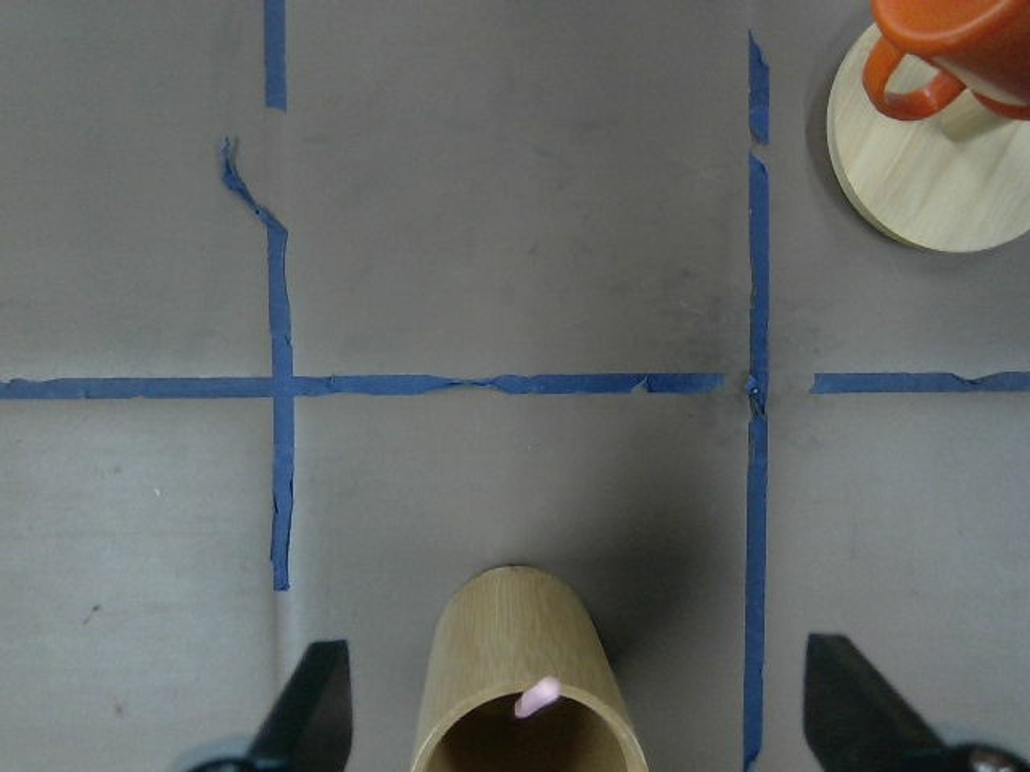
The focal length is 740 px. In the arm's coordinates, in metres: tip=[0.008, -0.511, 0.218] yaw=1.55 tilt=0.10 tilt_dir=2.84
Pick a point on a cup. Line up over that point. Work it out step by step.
Cup: at (974, 41)
Where the gripper would land: (533, 505)
Gap right in the image ≈ 0.130 m
Gap up in the image ≈ 0.162 m
Image right, in the arm's axes = (cos(yaw), sin(yaw)) = (cos(1.55), sin(1.55)) = (0.021, 1.000)
Image up, in the arm's axes = (-sin(yaw), cos(yaw)) = (-1.000, 0.021)
Move = gap right × image right + gap up × image up = 0.130 × (0.021, 1.000) + 0.162 × (-1.000, 0.021) = (-0.159, 0.133) m
Goal = tip + move = (0.008, -0.511) + (-0.159, 0.133) = (-0.151, -0.378) m
Length of the move = √((-0.159)² + 0.133²) = 0.207 m
Lined up already (within 0.02 m)? 0.207 ≥ 0.02, so no
